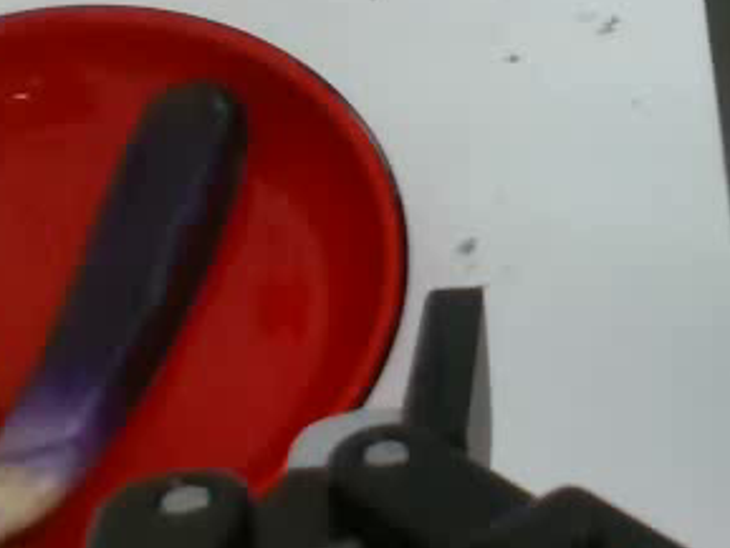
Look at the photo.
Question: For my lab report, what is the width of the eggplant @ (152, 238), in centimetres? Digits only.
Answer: 3.7

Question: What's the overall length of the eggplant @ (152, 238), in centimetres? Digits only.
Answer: 17.3

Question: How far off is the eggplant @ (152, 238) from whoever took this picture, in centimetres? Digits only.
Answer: 53.1

